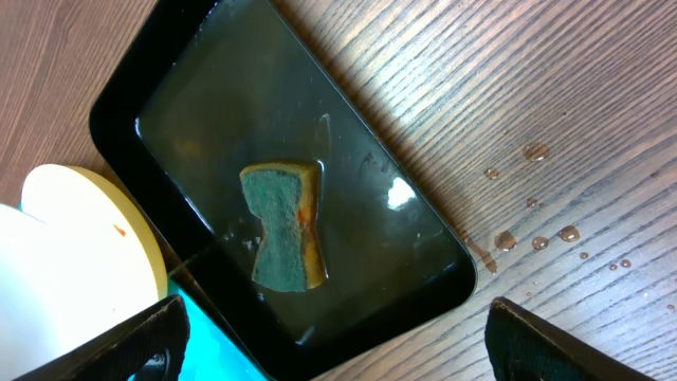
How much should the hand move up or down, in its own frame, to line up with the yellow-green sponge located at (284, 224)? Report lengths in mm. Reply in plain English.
The up/down offset of the yellow-green sponge located at (284, 224) from the tool axis, in gripper coordinates, is 53 millimeters down.
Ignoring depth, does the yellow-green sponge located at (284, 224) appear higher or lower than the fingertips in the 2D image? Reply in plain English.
The yellow-green sponge located at (284, 224) is higher in the 2D image.
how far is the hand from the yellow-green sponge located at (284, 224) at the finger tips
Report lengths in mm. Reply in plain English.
About 153 millimeters from the yellow-green sponge located at (284, 224).
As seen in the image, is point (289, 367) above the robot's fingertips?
No.
